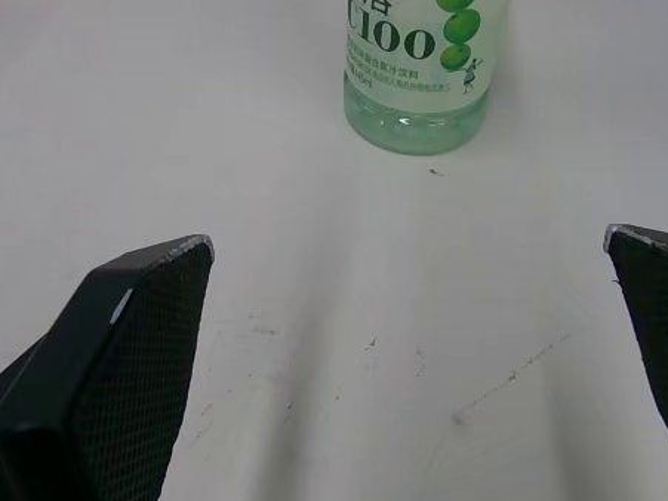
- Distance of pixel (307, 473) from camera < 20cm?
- Yes.
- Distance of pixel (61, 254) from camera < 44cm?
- Yes.
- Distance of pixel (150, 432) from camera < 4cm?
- No.
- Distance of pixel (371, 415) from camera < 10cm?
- No.
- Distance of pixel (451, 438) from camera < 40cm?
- Yes.
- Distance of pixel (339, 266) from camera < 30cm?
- Yes.
